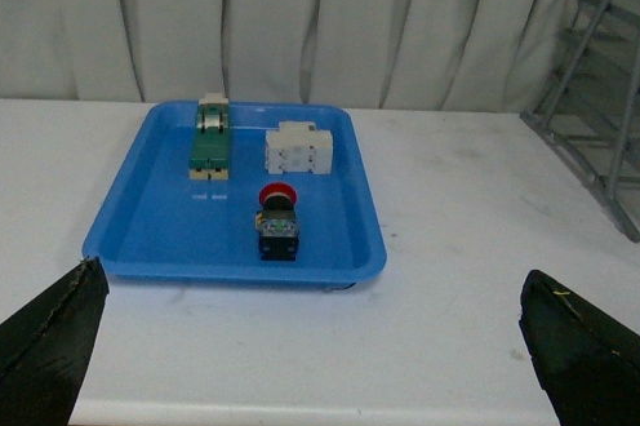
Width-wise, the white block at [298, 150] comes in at 7.5 cm.
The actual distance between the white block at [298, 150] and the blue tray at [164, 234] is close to 18.1 cm.
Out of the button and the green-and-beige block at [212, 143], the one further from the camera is the green-and-beige block.
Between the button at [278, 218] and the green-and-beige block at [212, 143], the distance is 16.3 cm.
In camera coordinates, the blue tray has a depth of 50.9 cm.
